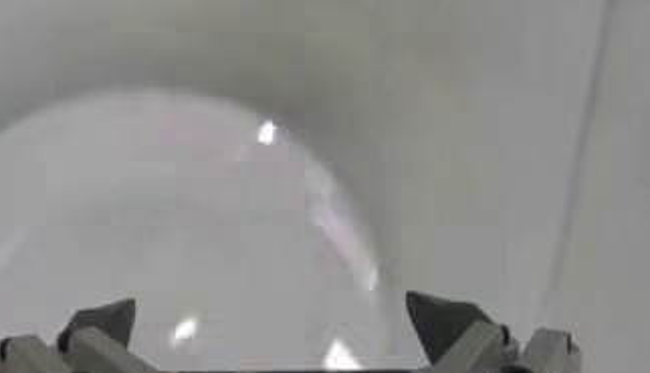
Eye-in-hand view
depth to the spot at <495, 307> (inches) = 20.3
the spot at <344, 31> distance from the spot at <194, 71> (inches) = 4.2
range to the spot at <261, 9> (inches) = 16.7
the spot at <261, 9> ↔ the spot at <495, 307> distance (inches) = 10.9
